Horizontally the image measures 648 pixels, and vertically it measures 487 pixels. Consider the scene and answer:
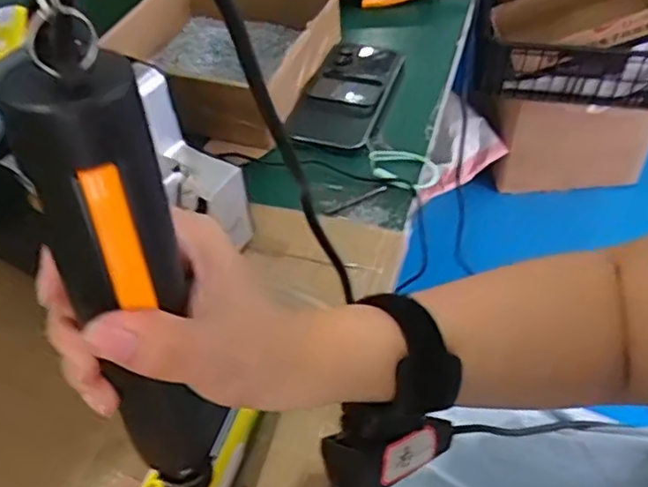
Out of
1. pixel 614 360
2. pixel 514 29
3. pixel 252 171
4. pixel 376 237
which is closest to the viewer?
pixel 614 360

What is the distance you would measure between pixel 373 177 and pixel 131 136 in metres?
0.384

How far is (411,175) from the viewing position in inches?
21.95

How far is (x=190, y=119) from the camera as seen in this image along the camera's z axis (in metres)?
0.598

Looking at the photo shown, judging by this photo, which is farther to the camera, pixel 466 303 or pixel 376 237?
pixel 376 237

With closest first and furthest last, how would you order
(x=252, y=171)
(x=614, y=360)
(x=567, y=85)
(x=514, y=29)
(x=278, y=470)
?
(x=614, y=360), (x=278, y=470), (x=252, y=171), (x=567, y=85), (x=514, y=29)

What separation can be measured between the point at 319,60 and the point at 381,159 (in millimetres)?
136

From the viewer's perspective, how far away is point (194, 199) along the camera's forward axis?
0.443 meters

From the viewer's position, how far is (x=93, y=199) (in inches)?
6.94

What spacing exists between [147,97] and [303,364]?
0.265 m

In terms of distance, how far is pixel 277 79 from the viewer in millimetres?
601

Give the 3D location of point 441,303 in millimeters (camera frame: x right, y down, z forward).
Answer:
(64, 32, 349)

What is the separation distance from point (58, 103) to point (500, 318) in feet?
0.836

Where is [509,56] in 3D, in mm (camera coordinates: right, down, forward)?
(363, -368, 1248)

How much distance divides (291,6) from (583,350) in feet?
1.619

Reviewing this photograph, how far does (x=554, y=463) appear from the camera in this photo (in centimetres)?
43.6

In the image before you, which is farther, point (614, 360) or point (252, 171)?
point (252, 171)

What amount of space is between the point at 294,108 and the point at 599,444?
1.271 feet

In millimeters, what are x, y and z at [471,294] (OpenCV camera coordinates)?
(80, 28, 351)

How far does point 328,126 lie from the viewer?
1.990ft

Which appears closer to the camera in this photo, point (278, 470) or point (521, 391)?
point (521, 391)

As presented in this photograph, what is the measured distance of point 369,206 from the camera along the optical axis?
0.542 meters

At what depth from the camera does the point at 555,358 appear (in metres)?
0.338
